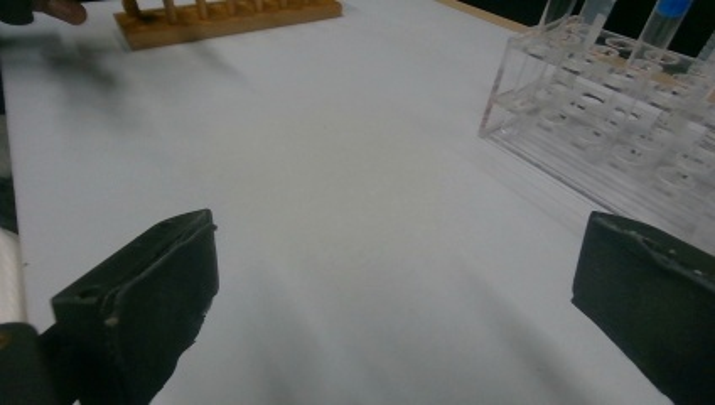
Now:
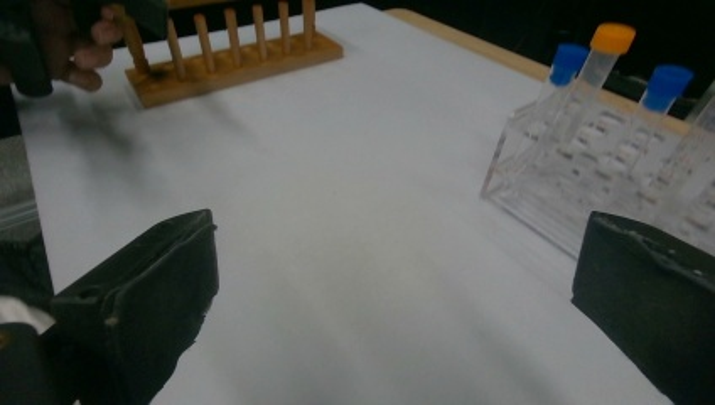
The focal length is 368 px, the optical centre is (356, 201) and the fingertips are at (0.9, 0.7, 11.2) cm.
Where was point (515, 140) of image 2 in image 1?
[515, 70]
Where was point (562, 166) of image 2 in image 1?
[566, 98]
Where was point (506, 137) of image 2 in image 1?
[505, 68]
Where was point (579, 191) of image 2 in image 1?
[584, 124]
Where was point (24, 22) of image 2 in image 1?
out of view
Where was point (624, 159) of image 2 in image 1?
[633, 85]
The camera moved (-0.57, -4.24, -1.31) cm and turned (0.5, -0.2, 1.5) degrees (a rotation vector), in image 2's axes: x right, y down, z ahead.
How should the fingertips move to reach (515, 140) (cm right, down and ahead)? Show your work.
Same point in image 1: (515, 70)
Lens distortion: small
With the camera's turn undone = (515, 70) rotated by (-0.5, 0.2, -1.5) degrees = (513, 69)
Parallax in y = 69 - 140 = -71 px
Pixels from centre = 69 - 201 = -132 px
Depth = (focal length * move down - pixels from centre * move ahead) / parallax = (368 * (-4.24) - (-132) * (-1.31)) / (-71) = (-1560.32 - 172.92) / (-71) = -1733.24 / (-71) = 24.4 cm
Right of the camera = (x - centre x) * depth / focal length = (515 - 356) * 24.4 / 368 = 10.5 cm
Down from the camera = (y - centre y) * depth / focal length = (140 - 201) * 24.4 / 368 = -4.0 cm
Offset = (right, down, depth) - fingertips = (10.5, -4.0, 24.4) - (0.9, 0.7, 11.2) = (9.6, -4.7, 13.2) cm
Would closing now pinch that exact spot? no
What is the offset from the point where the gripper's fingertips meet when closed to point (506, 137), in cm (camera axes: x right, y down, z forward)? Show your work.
Same point in image 1: (505, 68)
Lens distortion: small
With the camera's turn undone = (505, 68) rotated by (-0.5, 0.2, -1.5) degrees = (503, 68)
Parallax in y = 68 - 137 = -69 px
Pixels from centre = 68 - 201 = -133 px
Depth = (focal length * move down - pixels from centre * move ahead) / parallax = (368 * (-4.24) - (-133) * (-1.31)) / (-69) = (-1560.32 - 174.23) / (-69) = -1734.55 / (-69) = 25.1 cm
Right of the camera = (x - centre x) * depth / focal length = (506 - 356) * 25.1 / 368 = 10.2 cm
Down from the camera = (y - centre y) * depth / focal length = (137 - 201) * 25.1 / 368 = -4.4 cm
Offset = (right, down, depth) - fingertips = (10.2, -4.4, 25.1) - (0.9, 0.7, 11.2) = (9.3, -5.1, 13.9) cm
Would closing now pinch that exact spot? no
